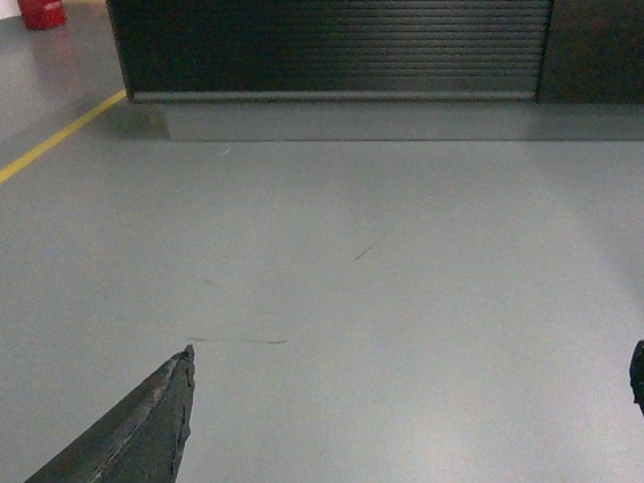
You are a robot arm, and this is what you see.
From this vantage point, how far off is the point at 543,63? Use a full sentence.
The point at 543,63 lies at roughly 1.59 m from the camera.
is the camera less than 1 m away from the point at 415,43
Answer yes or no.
no
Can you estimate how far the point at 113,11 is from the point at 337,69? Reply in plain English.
Straight-line distance, the point at 337,69 to the point at 113,11: 0.67 m.
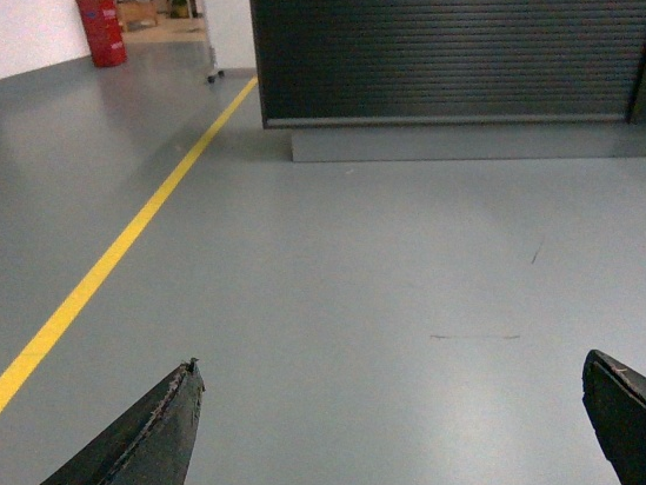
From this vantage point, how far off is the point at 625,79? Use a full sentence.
The point at 625,79 lies at roughly 1.60 m from the camera.
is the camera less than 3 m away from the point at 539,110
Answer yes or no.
yes
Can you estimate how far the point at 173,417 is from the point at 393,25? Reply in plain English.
Straight-line distance, the point at 393,25 to the point at 173,417: 1.66 m.
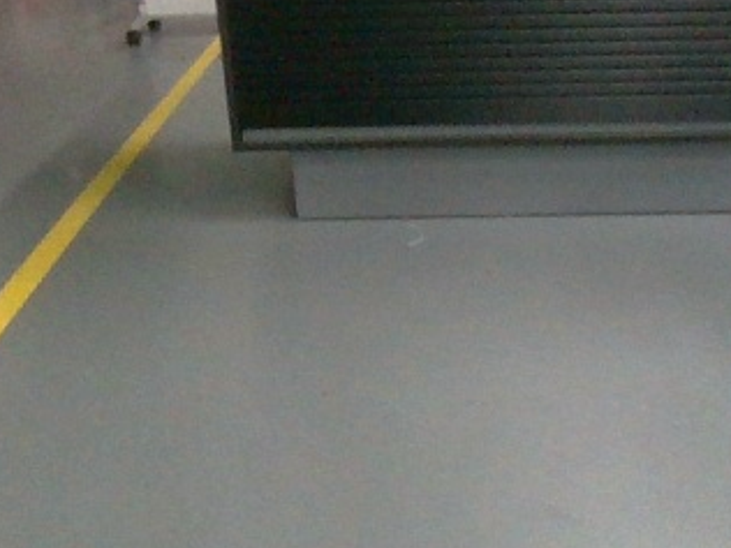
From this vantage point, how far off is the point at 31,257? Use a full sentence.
The point at 31,257 lies at roughly 1.63 m from the camera.
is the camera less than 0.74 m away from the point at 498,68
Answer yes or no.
no
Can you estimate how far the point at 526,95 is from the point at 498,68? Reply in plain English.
Straight-line distance, the point at 498,68 to the point at 526,95: 0.06 m.
